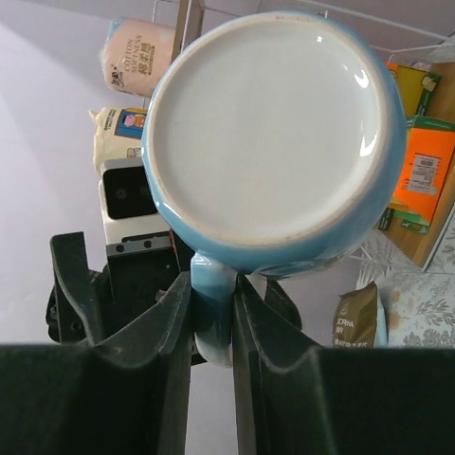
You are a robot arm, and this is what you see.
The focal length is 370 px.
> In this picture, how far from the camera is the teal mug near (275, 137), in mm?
110 millimeters
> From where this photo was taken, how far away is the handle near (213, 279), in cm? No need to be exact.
12 centimeters
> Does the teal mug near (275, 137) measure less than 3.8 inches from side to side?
Yep
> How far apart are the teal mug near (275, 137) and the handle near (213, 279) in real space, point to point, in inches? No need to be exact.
2 inches
